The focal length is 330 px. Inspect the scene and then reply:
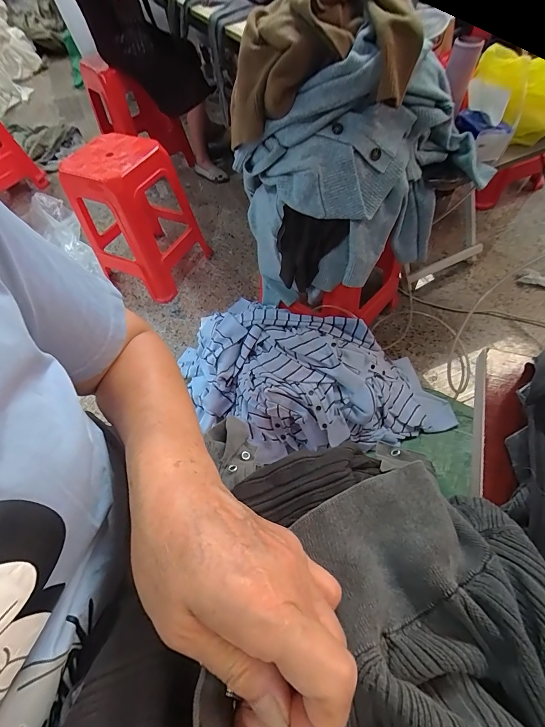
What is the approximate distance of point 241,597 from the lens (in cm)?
14.0

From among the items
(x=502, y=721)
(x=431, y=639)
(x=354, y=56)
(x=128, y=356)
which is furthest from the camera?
(x=354, y=56)

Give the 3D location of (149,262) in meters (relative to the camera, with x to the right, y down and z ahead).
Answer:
(-0.432, -0.353, 1.175)

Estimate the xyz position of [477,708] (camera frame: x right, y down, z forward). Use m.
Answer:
(0.100, 0.168, 0.163)

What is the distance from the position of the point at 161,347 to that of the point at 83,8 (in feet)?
5.236

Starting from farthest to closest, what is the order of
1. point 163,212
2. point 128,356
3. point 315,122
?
point 163,212, point 315,122, point 128,356

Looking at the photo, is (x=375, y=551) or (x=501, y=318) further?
(x=501, y=318)

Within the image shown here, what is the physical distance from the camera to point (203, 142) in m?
1.588

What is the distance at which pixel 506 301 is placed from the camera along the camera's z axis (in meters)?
1.156

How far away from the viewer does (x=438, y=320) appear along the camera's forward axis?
1151 mm

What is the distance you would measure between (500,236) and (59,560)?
162.4 centimetres

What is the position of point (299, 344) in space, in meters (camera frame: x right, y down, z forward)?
(0.075, -0.055, 0.940)

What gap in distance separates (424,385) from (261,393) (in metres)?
0.531

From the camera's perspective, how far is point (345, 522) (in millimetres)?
228

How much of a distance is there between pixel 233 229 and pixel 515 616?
1534 millimetres

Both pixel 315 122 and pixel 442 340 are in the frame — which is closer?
pixel 315 122

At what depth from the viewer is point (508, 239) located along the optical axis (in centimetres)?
129.2

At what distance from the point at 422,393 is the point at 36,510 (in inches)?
40.43

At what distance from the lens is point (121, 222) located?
105.8 cm

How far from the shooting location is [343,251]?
2.588ft

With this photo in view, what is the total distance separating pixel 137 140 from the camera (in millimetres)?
1087

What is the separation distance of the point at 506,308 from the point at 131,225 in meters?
1.287

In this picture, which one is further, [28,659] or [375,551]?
[375,551]
